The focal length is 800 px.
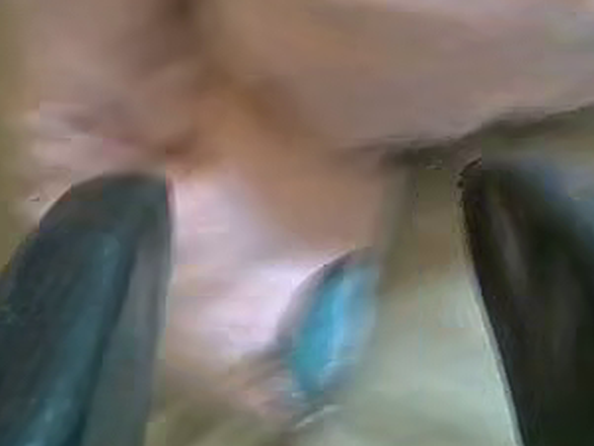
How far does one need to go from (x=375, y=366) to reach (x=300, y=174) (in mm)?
52

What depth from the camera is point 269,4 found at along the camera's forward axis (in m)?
0.170

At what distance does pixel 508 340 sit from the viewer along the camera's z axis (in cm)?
9.0

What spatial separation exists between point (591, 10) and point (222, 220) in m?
0.098

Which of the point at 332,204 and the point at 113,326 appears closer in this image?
the point at 113,326

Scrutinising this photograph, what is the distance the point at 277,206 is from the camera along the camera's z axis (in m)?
0.192

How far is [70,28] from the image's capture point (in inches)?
7.61

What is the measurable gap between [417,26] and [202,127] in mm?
61

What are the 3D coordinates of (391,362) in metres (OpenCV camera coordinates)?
(0.024, 0.035, 0.202)

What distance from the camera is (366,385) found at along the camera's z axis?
7.93 inches

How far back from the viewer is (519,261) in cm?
8.4

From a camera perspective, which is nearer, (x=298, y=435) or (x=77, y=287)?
(x=77, y=287)

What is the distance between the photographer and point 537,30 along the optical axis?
171 millimetres

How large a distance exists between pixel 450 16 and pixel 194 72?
0.069 metres

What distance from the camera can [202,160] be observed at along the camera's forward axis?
193 millimetres

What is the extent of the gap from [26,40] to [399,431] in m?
0.134

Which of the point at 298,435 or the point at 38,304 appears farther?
the point at 298,435

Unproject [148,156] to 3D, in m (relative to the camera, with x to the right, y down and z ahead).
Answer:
(-0.037, -0.016, 0.195)

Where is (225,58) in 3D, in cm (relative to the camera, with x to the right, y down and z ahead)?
(-1.7, -3.9, 18.5)

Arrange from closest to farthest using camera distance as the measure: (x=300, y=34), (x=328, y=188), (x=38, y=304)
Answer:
(x=38, y=304), (x=300, y=34), (x=328, y=188)

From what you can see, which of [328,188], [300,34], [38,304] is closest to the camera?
[38,304]

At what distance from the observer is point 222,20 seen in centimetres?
18.0

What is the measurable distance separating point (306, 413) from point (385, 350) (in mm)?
25
